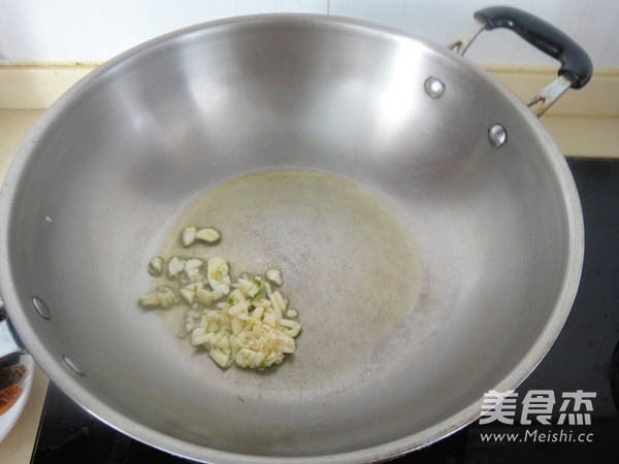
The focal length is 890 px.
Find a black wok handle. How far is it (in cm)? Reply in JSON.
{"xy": [542, 40], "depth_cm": 65.9}
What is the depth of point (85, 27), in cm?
74.4
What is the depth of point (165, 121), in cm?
72.4
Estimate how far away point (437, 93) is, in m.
0.700
